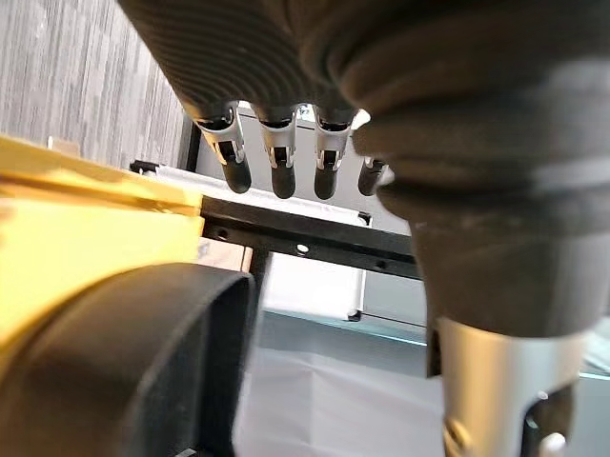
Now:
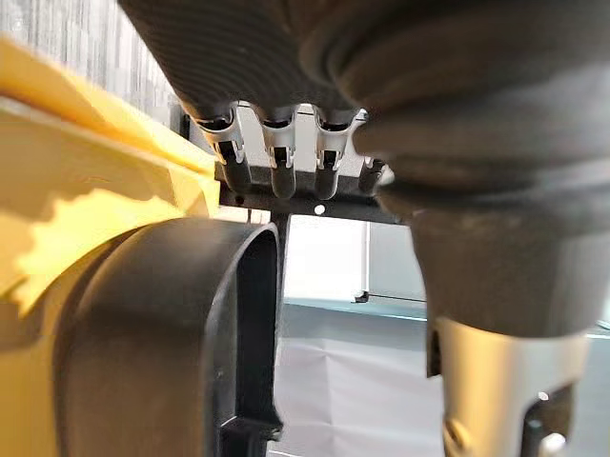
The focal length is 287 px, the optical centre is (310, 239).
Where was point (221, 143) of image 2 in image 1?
on the gripper
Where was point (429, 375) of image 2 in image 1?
on the gripper
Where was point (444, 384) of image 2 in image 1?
on the gripper
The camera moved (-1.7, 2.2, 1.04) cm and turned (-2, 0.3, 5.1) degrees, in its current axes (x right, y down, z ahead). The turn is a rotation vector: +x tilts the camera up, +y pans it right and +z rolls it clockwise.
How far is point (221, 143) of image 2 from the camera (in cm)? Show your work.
Same point in image 1: it moves with the camera, so can't triangulate
Depth by eye: about 12.1 cm
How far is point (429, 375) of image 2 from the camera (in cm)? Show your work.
Same point in image 1: it moves with the camera, so can't triangulate
Depth by eye: about 6.7 cm
